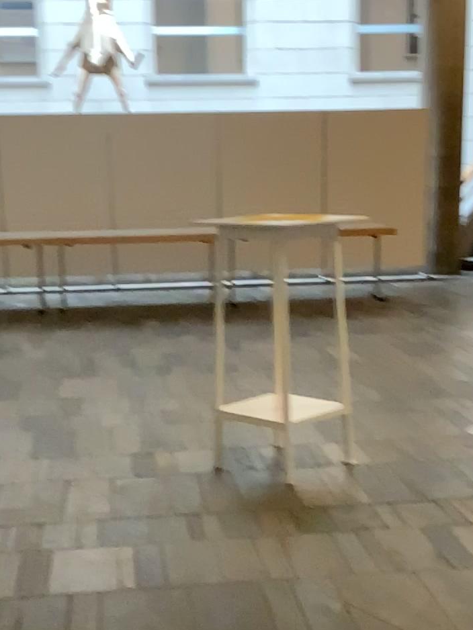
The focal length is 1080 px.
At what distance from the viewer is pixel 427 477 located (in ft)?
15.9

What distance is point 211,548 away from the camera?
13.3 feet

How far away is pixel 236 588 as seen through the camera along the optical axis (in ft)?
12.0

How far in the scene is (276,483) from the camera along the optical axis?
15.6 feet
